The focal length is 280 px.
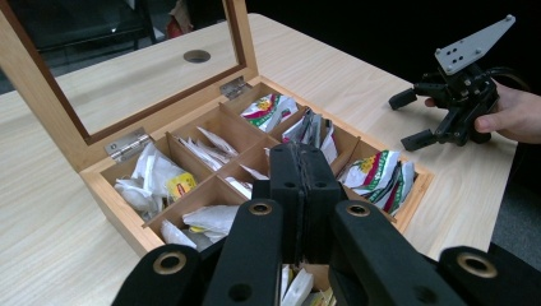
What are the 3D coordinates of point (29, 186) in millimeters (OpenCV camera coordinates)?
(-259, 37, 297)

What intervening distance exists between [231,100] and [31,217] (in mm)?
235

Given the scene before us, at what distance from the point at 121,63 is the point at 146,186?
0.368 ft

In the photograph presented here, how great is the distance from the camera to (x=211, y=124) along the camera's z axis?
1.006 ft

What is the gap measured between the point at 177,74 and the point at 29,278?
0.225 m

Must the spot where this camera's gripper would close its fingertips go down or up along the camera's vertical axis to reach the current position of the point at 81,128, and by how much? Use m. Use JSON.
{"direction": "up", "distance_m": 0.026}

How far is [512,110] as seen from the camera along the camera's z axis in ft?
1.121

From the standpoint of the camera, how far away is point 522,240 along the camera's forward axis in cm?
80.6

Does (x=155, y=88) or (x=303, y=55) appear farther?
(x=303, y=55)

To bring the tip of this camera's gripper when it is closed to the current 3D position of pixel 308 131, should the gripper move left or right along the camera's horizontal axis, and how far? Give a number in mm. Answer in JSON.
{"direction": "right", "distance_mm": 30}

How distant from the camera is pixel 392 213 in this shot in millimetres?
229

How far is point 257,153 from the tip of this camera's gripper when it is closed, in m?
0.164

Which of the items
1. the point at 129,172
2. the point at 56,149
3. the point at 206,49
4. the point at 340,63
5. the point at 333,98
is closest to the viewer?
the point at 129,172

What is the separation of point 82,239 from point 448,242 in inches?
14.95

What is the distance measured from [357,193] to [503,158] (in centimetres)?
31.3

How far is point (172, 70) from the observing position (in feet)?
0.914

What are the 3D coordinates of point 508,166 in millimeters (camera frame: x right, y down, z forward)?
(345, 20, 395)

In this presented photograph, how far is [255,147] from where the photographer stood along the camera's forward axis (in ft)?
0.885

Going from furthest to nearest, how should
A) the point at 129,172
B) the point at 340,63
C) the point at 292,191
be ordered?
the point at 340,63
the point at 129,172
the point at 292,191

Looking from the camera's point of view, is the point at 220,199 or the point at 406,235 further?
the point at 406,235

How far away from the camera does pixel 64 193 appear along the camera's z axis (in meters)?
0.295

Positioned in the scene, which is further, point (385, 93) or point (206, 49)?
point (385, 93)

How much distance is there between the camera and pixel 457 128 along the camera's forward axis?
1.145ft

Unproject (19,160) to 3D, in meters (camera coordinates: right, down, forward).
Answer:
(-0.291, 0.009, 0.319)

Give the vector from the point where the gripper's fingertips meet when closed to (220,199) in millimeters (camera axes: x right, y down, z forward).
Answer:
(-56, 37, 142)

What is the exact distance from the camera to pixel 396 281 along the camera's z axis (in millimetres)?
50

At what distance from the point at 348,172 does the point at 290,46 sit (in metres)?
0.383
